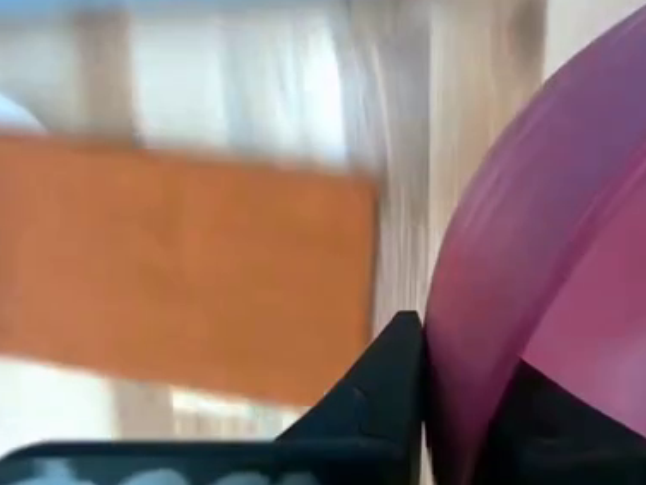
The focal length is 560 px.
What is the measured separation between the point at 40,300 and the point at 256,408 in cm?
12.5

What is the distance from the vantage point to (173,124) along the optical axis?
0.256 m

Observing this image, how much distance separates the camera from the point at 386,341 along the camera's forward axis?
0.293ft

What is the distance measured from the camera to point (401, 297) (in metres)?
0.243

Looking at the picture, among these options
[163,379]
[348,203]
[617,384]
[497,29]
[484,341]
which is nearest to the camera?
[484,341]

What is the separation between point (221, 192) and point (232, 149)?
0.020 meters

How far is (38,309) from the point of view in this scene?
0.302 meters

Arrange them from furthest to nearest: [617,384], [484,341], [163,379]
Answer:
[163,379] → [617,384] → [484,341]

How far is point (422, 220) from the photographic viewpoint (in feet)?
0.763

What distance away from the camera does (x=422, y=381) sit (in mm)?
81

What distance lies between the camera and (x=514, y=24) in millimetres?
204

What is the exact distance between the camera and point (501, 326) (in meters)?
0.066

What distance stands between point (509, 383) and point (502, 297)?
0.011 metres

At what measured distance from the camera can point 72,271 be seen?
0.290 metres

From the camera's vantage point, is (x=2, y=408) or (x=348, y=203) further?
(x=2, y=408)

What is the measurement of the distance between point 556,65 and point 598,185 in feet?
0.543

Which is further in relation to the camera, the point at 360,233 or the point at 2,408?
the point at 2,408

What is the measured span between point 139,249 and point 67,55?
9.3 centimetres

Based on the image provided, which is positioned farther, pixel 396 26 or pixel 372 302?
pixel 372 302

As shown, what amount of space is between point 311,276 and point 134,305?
3.71 inches

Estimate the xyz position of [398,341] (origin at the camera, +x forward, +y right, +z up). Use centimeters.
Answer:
(8.9, 1.2, -1.6)

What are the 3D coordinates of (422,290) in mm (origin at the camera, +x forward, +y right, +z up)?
(239, 44, -21)

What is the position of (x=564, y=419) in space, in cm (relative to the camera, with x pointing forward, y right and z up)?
(6.2, 2.8, -2.1)
